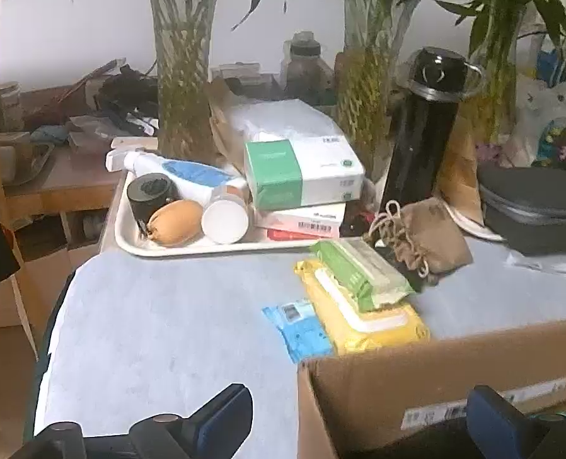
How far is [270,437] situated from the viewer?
35.0 cm

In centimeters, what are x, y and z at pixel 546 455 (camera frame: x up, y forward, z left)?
(-4.3, 7.1, -4.9)

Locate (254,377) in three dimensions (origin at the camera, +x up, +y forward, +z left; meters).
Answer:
(-0.129, 0.399, 0.028)

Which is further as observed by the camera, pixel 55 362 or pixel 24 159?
pixel 24 159

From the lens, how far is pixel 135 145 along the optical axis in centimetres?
72.2

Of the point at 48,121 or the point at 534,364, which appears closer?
the point at 534,364

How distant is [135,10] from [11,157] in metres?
0.462

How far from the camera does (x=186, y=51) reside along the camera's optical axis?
0.590 m

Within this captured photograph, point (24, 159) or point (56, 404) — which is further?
point (24, 159)

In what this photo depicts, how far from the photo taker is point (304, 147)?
22.82 inches

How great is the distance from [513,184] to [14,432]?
1.024 metres

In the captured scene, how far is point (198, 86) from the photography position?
0.626m

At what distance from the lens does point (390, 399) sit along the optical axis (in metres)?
0.235

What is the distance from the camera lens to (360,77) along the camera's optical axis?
62.5 cm

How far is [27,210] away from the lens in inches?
32.69

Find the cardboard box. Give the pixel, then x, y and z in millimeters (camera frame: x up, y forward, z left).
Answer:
[491, 371], at (-81, 241, -119)

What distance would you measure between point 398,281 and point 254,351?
14.8 centimetres

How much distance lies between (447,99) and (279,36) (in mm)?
716
